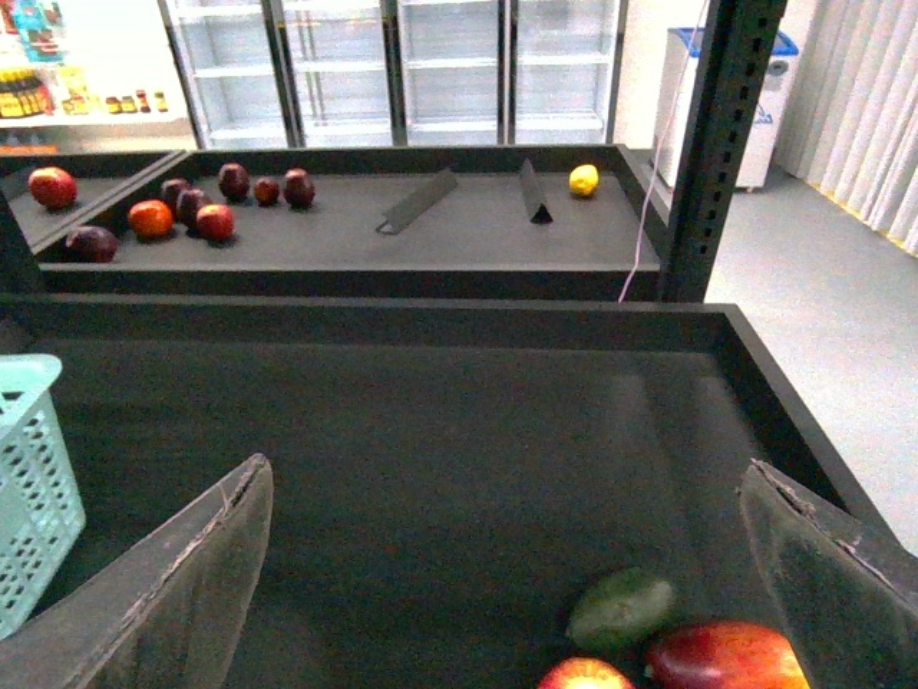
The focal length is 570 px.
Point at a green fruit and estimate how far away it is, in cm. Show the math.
Position in the image: (620, 607)
Endpoints: (571, 642), (666, 579)
Size in the image = sqrt((666 - 571)^2 + (642 - 579)^2) = 114 px
Physical size ≈ 9.7 cm
Depth = focal length * physical size / size in the image = 570 * 9.7 / 114 = 48.5 cm
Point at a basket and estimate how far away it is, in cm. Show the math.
Position in the image: (29, 490)
Endpoints: (43, 355), (43, 594)
Size in the image = 594 - 355 = 239 px
Physical size ≈ 21.4 cm
Depth = focal length * physical size / size in the image = 570 * 21.4 / 239 = 51.0 cm
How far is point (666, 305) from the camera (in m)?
0.82
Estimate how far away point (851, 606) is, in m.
0.07
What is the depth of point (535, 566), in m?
0.54
